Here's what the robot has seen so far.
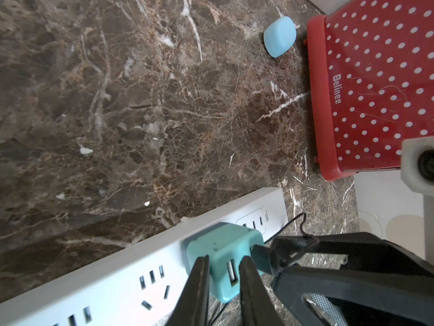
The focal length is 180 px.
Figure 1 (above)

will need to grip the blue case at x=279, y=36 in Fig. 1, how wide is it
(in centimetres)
About 6 cm

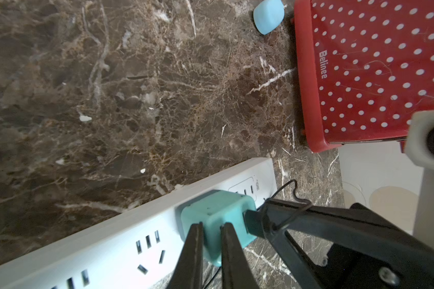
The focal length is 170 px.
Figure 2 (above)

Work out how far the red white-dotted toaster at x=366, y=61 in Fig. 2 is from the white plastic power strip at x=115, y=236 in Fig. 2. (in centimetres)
About 36 cm

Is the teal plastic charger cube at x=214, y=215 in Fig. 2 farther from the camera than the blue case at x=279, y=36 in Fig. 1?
No

